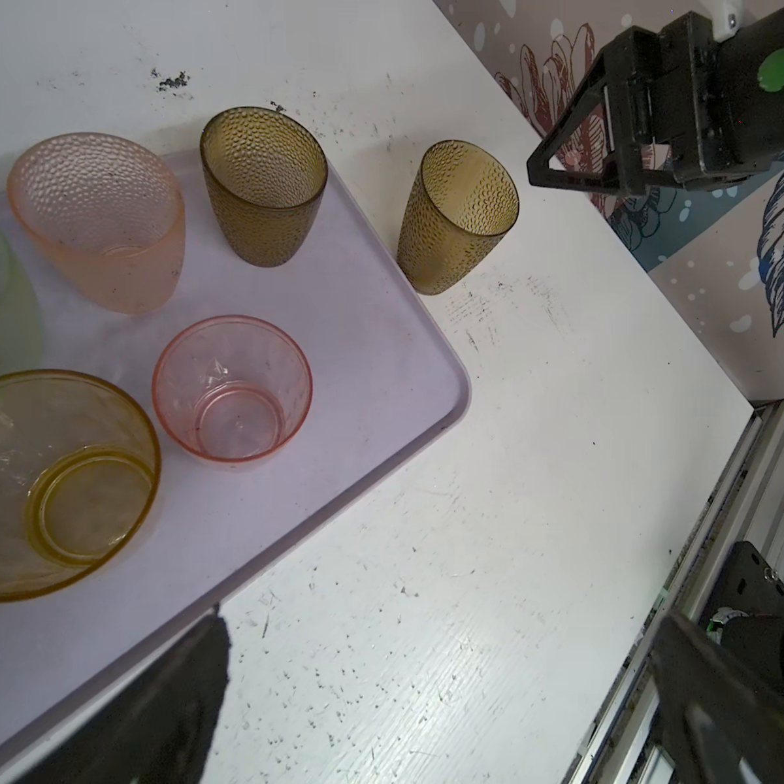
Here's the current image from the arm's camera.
Where is the dimpled dark brown tumbler at (266, 172) relative to my fingertips, in my own frame? Report lengths in millimetres.
=> 122 millimetres to the left; 71 millimetres up; 290 millimetres forward
Where is the tray at (53, 646) relative to my fingertips, in my own frame? Report lengths in millimetres.
=> 195 millimetres to the left; 125 millimetres down; 84 millimetres forward
Where is the amber-yellow tumbler at (453, 186) relative to my fingertips, in my own frame? Report lengths in millimetres.
=> 15 millimetres to the right; 60 millimetres up; 319 millimetres forward
left or right to line up w/ the smooth pink tumbler at (231, 385)?
=> left
Approach-axis distance from fingertips to the smooth pink tumbler at (231, 385), please. Report lengths in millimetres.
=> approx. 199 millimetres
